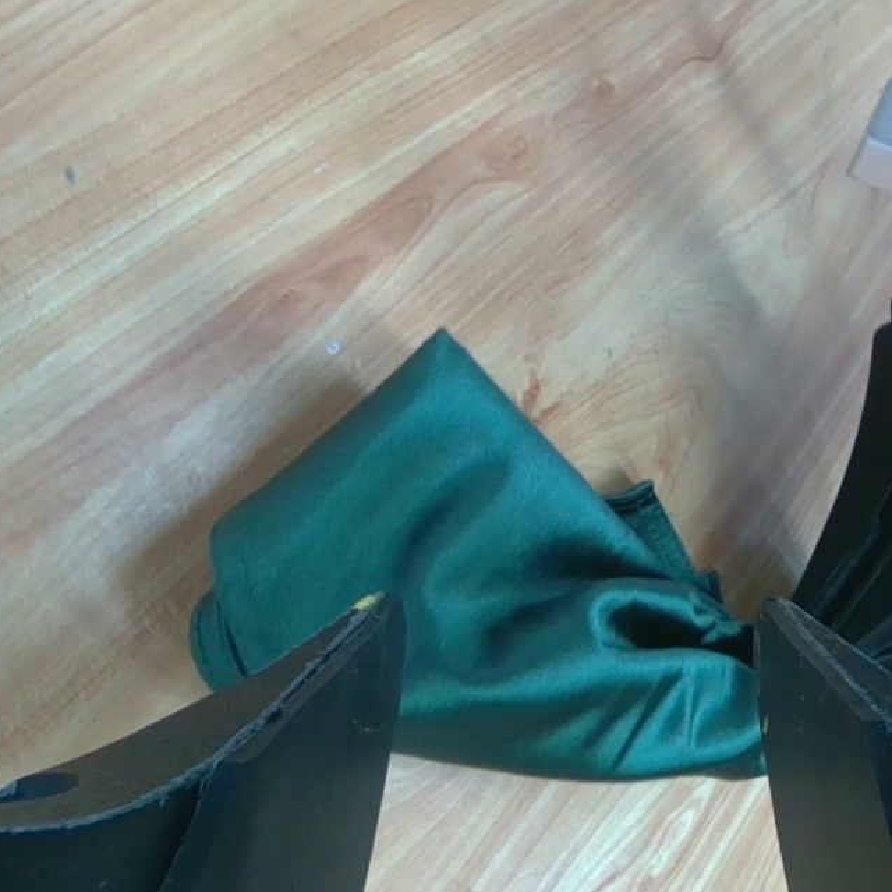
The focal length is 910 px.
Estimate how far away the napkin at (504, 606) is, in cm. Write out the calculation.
True size ≈ 8.2 cm
Edges: (450, 763), (558, 450)
Size in the image = √((558 − 450)² + (763 − 450)²) = 331 px
Distance from the camera = focal length × true size ÷ size in the image = 910 × 8.2 ÷ 331 = 22.5 cm
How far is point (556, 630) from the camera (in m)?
0.223
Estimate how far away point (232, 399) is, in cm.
20.5
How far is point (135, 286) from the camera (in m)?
0.194
